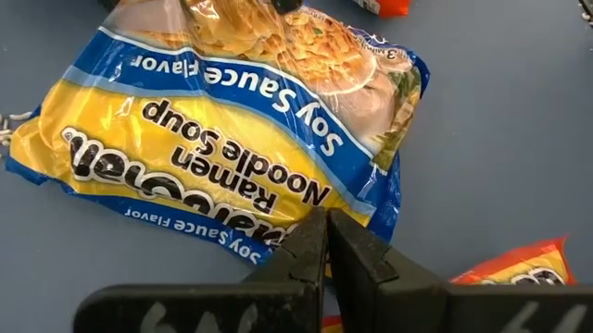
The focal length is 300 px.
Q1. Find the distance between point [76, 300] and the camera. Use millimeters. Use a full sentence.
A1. In camera coordinates, point [76, 300] has a depth of 87 mm.

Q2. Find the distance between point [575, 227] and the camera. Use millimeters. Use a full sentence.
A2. In camera coordinates, point [575, 227] has a depth of 144 mm.

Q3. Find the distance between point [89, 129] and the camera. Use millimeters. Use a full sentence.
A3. In camera coordinates, point [89, 129] has a depth of 89 mm.

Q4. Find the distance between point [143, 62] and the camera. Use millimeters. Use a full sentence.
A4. In camera coordinates, point [143, 62] has a depth of 96 mm.

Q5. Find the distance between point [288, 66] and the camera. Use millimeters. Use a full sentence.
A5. In camera coordinates, point [288, 66] has a depth of 110 mm.

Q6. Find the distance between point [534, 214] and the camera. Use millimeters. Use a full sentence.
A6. In camera coordinates, point [534, 214] has a depth of 140 mm.

